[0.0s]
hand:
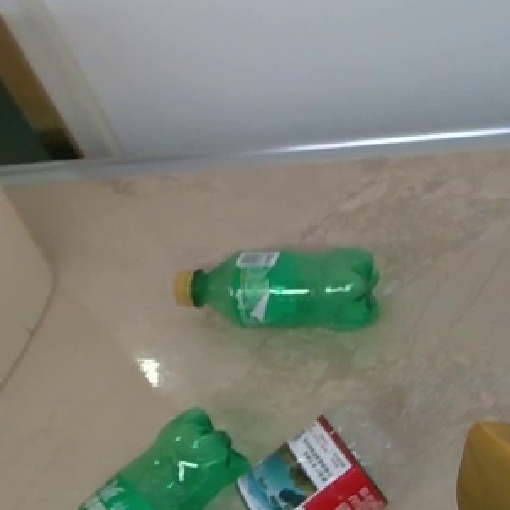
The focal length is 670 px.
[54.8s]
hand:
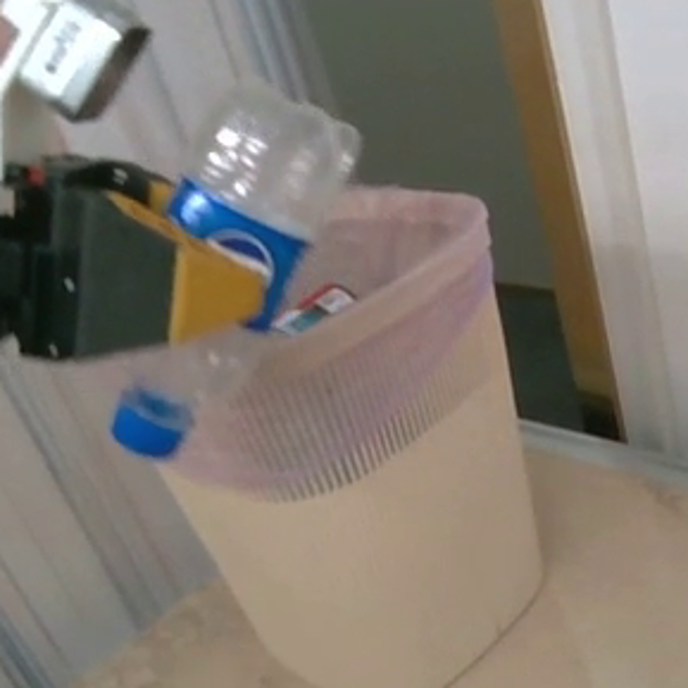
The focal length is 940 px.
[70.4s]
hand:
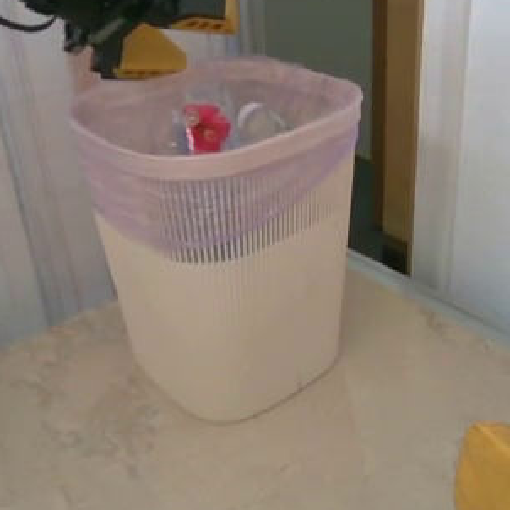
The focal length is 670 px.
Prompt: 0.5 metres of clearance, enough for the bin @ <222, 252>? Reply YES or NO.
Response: YES.

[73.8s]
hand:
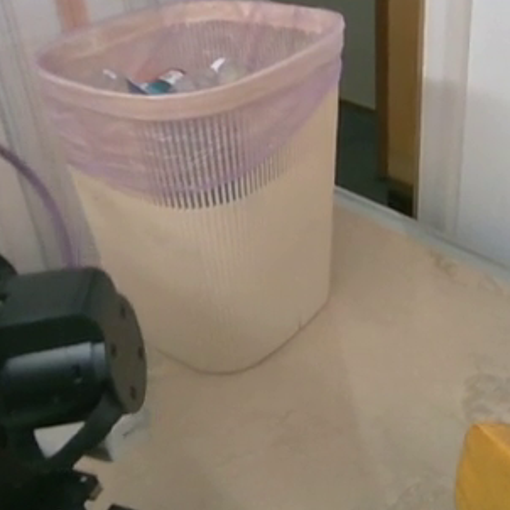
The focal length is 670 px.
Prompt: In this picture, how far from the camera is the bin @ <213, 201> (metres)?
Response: From the lens, the bin @ <213, 201> is about 0.547 metres away.

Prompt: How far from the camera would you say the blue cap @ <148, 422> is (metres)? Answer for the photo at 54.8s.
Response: The blue cap @ <148, 422> has a depth from the camera of 0.427 metres.

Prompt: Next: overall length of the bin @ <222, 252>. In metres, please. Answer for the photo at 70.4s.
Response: The length of the bin @ <222, 252> is about 0.381 metres.

